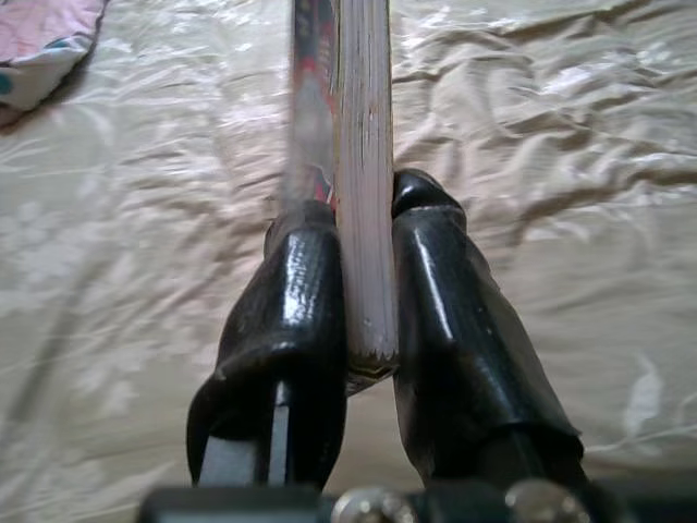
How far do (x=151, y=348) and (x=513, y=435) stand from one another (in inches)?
15.43

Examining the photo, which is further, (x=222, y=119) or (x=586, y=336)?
(x=222, y=119)

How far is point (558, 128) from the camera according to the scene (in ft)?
1.66

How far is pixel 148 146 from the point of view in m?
0.56

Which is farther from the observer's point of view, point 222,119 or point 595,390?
point 222,119

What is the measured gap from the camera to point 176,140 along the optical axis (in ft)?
1.83

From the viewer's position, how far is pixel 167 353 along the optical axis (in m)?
0.40

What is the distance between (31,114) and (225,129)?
28.4cm

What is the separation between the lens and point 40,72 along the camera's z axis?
59.8 centimetres

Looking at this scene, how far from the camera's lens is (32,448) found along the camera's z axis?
0.36 m

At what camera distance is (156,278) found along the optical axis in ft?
1.45

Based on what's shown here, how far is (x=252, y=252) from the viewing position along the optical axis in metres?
0.45

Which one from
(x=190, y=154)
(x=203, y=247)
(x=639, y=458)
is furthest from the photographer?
(x=190, y=154)

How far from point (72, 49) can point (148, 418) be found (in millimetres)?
565

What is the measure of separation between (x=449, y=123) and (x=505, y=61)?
15.1cm

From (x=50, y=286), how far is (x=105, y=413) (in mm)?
158

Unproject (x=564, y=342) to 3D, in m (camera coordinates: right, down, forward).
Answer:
(0.188, 0.073, 0.368)

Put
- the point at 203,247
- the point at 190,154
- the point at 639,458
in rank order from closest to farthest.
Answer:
the point at 639,458, the point at 203,247, the point at 190,154

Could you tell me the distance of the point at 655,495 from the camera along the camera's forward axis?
0.177 ft

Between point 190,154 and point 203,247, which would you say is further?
point 190,154

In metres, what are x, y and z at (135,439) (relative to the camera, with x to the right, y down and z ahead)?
(-0.172, 0.150, 0.357)

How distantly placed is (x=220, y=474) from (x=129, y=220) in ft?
1.57

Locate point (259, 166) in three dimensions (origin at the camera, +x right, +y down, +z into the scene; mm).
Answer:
(-101, -109, 519)
